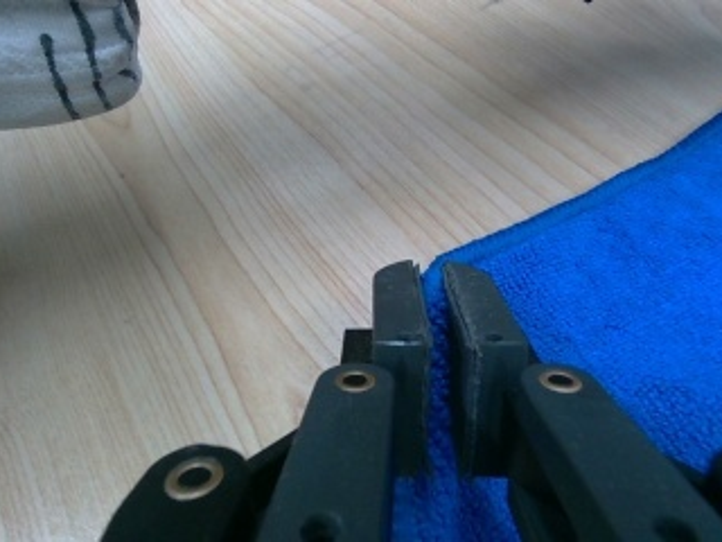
How far is it from the point at [364, 409] over to the point at [98, 385] (m)? A rough figure will do.
0.11
Given the point at [364, 409] and the point at [48, 186], return the one farther from the camera.
point at [48, 186]
Does the gap between the lens and the point at [641, 394] exceed 0.06 m?
Yes
Estimate the camera's range to the point at [98, 385]. In m, please. A rough figure will do.
0.14
How far from the point at [641, 394] is the point at [93, 211] (m)? A rough figure will do.
0.18
